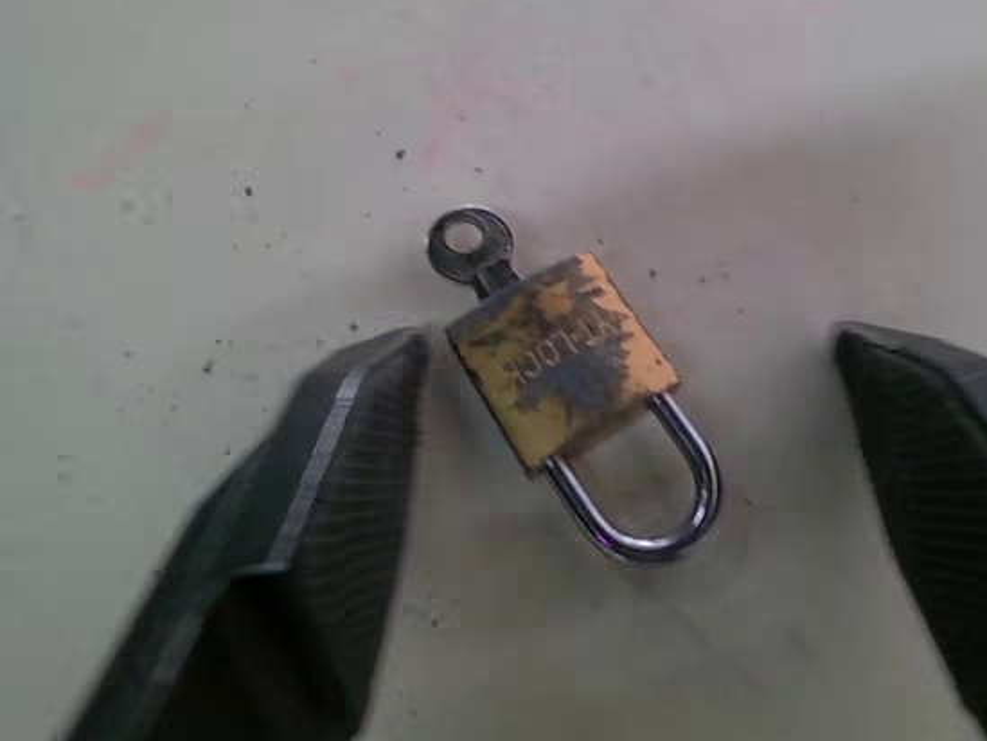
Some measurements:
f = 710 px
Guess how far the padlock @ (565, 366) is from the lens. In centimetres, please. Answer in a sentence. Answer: From where the picture was taken, the padlock @ (565, 366) is about 9.5 centimetres away.
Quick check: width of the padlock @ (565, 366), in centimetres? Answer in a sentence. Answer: A gripper closing on the padlock @ (565, 366) needs an opening of about 2.3 centimetres.
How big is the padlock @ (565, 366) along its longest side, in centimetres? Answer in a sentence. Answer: The span of the padlock @ (565, 366) along its longest direction is 6.0 centimetres.
